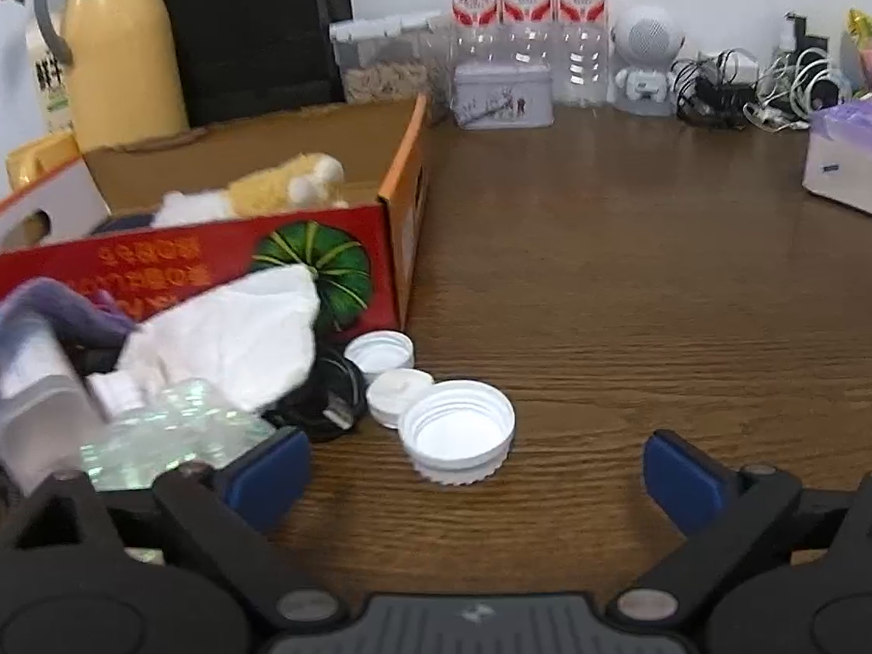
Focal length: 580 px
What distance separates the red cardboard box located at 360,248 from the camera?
About 24.1 cm
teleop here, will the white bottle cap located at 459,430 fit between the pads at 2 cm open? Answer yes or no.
No
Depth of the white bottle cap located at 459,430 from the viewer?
About 19.6 cm
